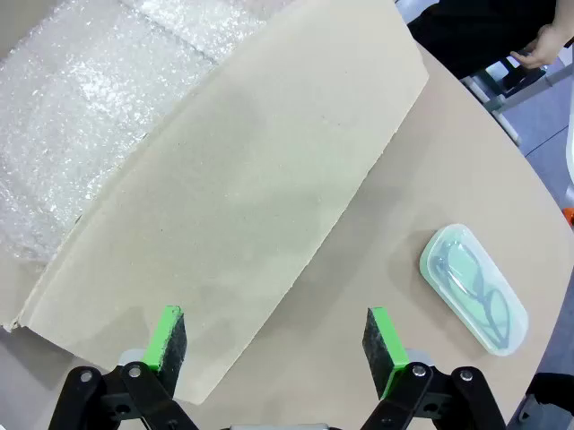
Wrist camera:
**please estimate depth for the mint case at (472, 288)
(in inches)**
I'd estimate 11.0 inches.

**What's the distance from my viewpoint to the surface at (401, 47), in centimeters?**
That's 22.8 centimeters.

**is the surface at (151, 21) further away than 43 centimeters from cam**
No

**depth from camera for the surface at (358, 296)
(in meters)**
Roughly 0.256 meters.

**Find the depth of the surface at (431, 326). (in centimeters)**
Depth: 26.8 centimeters.

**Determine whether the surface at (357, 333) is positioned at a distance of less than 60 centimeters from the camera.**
Yes

